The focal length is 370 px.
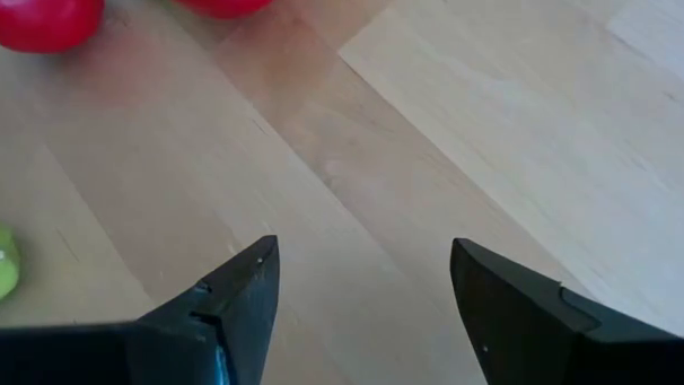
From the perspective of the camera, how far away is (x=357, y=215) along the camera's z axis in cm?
16.1

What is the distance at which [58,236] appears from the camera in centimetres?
17.8

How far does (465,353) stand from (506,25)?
14.7cm

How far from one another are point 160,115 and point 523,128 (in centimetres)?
17.3

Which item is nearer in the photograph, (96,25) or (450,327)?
(450,327)

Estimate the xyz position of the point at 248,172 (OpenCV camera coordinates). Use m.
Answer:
(-0.043, -0.009, 0.172)

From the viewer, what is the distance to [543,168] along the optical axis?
15.5cm

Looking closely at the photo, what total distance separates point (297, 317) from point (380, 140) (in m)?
0.085

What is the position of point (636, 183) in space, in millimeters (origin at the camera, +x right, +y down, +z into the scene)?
(119, -4, 149)

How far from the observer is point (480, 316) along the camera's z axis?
0.295 feet

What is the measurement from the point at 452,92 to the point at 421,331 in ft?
0.345

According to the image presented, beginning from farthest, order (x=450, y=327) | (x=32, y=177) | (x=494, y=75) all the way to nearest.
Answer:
(x=32, y=177) > (x=494, y=75) > (x=450, y=327)

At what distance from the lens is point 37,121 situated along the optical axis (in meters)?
0.196

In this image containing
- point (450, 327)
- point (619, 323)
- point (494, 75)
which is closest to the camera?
point (619, 323)

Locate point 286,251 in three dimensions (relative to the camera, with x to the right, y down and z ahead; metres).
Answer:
(-0.014, 0.015, 0.092)

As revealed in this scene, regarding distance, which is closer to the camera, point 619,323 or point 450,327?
point 619,323

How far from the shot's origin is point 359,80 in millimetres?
176

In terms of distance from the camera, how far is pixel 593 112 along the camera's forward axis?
15.8 cm

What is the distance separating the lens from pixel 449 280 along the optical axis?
15.0cm

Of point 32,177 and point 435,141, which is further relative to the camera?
point 32,177

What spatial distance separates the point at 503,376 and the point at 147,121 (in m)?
0.188

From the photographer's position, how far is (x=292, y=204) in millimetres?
166
